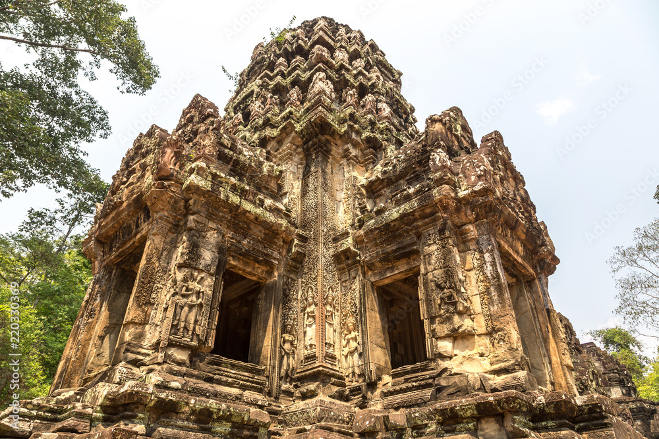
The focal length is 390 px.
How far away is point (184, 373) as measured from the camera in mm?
5910

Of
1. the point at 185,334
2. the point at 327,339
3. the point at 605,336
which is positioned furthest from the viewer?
the point at 605,336

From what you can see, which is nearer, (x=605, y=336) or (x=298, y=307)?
(x=298, y=307)

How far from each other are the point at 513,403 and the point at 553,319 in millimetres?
3981

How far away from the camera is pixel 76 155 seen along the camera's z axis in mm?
14977

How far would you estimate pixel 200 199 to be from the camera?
24.2ft

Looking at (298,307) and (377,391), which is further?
(298,307)

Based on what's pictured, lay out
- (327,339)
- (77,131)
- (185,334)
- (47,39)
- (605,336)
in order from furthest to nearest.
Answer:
(605,336), (77,131), (47,39), (327,339), (185,334)

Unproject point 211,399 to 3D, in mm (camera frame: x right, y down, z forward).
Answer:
(-1765, 2685, 5750)

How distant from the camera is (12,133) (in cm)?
1123

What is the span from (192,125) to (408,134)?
24.8 feet

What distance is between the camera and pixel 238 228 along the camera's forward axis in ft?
26.1

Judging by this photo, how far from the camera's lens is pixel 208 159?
7.97 m

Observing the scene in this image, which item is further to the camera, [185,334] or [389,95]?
[389,95]

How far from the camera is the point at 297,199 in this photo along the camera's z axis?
9.91m

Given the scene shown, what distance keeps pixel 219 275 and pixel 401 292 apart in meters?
4.60

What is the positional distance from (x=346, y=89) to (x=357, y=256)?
6914mm

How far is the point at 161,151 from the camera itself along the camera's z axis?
7395 mm

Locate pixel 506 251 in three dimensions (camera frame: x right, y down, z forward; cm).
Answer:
(345, 62, 750)

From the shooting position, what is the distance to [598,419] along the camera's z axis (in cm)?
489

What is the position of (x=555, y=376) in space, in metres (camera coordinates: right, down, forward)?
(4.29, 2.98, 7.32)

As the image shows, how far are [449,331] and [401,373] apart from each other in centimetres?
121

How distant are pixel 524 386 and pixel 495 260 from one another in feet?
6.94
